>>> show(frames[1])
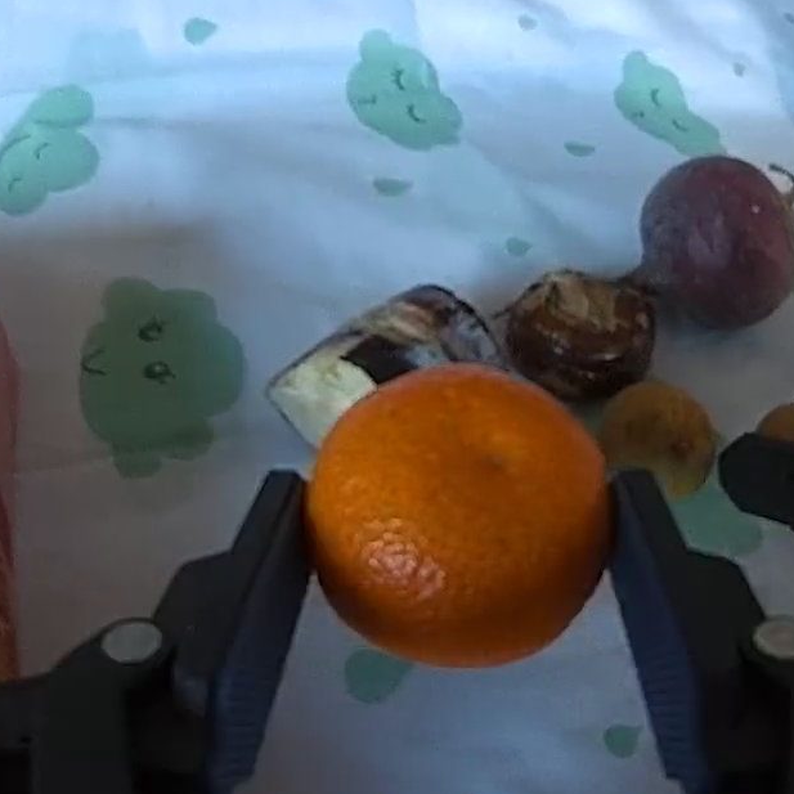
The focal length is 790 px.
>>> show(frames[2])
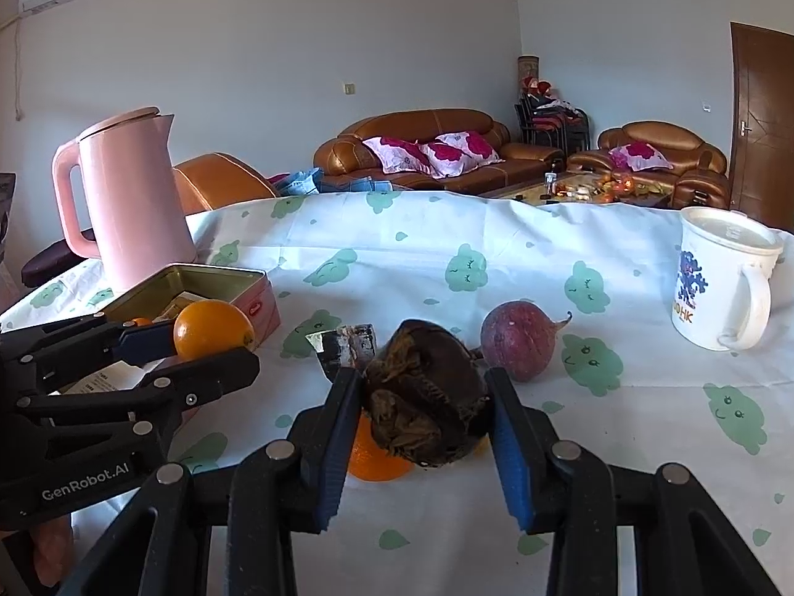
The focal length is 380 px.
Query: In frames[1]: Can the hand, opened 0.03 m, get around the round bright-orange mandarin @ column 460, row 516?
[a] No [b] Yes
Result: [a] No
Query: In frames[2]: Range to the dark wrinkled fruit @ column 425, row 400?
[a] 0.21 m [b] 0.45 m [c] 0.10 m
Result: [c] 0.10 m
